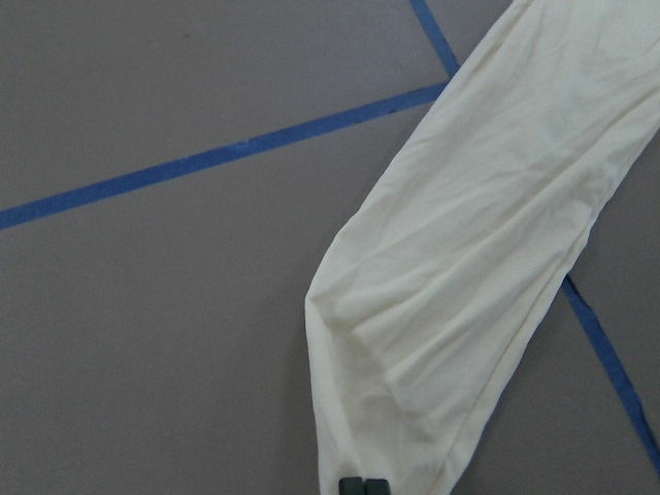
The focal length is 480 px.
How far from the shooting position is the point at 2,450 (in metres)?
0.205

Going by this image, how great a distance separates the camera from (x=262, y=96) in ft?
0.890

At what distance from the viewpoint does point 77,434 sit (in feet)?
0.689

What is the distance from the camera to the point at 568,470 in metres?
0.223

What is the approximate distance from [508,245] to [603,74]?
0.139 m

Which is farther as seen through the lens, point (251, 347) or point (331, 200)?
point (331, 200)

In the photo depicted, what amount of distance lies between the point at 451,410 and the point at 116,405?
0.153 m

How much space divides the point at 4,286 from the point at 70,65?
127 mm

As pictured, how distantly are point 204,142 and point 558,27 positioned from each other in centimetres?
23.2

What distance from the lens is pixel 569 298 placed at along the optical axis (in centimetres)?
24.9

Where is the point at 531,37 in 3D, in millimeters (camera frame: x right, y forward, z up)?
(125, 298, 133)

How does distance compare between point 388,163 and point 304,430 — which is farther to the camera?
point 388,163

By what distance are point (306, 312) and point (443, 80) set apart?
6.44 inches

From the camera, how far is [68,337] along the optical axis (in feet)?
0.728

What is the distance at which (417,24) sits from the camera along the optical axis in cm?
29.7

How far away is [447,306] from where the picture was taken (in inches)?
9.29

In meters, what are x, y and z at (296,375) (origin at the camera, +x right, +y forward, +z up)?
(-0.016, 0.224, -0.059)

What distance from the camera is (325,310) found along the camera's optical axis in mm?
229

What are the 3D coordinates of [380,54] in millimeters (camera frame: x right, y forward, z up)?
(30, 287, 118)

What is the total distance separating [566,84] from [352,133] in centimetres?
13.8

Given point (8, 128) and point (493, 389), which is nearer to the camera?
point (493, 389)
